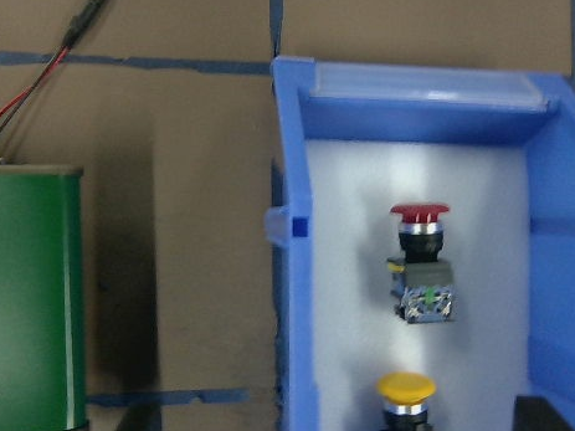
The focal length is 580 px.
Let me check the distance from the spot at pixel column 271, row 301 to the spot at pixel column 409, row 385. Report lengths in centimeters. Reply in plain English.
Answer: The distance is about 11.1cm.
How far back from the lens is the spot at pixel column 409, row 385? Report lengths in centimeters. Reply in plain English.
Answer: 38.0cm from the camera.
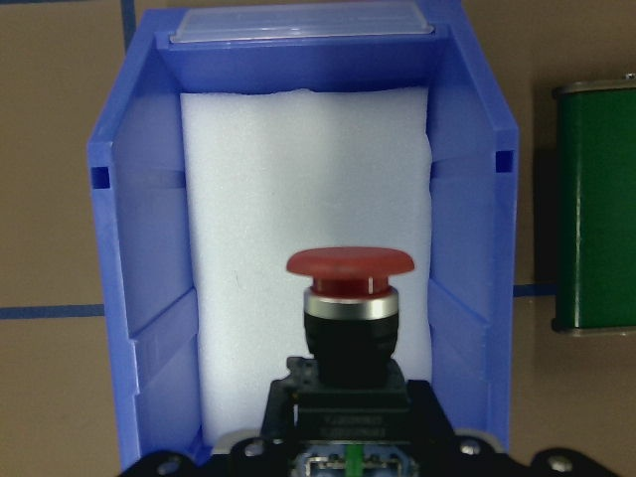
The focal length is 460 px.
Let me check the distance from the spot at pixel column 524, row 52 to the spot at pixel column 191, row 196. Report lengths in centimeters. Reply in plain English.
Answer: The distance is about 26.7cm.
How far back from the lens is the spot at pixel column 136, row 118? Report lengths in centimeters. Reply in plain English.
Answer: 25.1cm from the camera.
